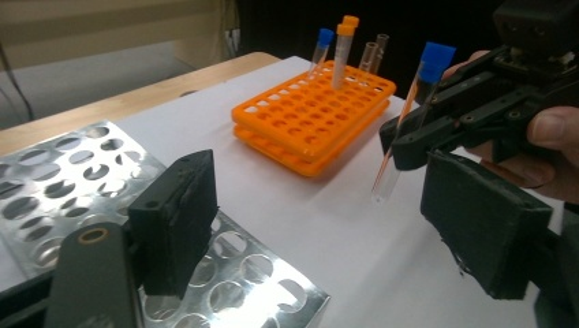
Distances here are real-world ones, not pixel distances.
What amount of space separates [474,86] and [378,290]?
0.571 ft

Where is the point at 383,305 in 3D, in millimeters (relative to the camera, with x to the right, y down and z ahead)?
(76, 114, 239)

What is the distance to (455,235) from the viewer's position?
8.2cm

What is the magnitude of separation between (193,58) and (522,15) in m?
2.148

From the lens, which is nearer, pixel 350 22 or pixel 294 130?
pixel 294 130

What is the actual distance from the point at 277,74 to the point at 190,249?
0.510m

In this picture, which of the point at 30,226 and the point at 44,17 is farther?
the point at 44,17

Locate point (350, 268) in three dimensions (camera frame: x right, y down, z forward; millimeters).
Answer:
(54, 92, 261)

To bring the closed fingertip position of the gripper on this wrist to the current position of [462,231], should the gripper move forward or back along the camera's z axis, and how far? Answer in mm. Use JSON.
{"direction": "back", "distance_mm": 32}

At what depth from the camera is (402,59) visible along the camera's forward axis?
107.9 centimetres

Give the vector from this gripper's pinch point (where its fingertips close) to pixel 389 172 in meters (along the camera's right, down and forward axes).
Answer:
(0.058, 0.004, 0.087)

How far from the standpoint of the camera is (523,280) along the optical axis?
0.221 feet

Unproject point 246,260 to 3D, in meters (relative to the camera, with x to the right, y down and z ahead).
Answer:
(-0.025, 0.057, 0.176)

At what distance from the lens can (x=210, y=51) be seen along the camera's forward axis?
187.7 centimetres

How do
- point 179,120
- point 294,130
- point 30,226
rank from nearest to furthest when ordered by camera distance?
point 30,226 → point 294,130 → point 179,120

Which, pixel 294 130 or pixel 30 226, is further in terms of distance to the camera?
pixel 294 130

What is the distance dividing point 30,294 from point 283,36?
154.4 cm

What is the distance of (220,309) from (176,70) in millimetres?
2172

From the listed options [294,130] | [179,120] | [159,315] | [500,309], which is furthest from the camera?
[179,120]

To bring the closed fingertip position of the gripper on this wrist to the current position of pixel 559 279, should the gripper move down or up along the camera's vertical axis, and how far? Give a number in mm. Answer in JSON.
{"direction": "down", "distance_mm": 20}

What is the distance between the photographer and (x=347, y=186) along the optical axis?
1.119 ft

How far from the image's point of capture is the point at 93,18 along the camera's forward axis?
1.291 meters

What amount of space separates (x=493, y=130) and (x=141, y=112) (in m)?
0.407

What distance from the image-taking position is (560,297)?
0.186ft

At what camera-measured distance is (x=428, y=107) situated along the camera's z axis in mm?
192

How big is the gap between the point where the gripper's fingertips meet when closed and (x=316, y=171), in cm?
21.9

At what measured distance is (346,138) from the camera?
37.2cm
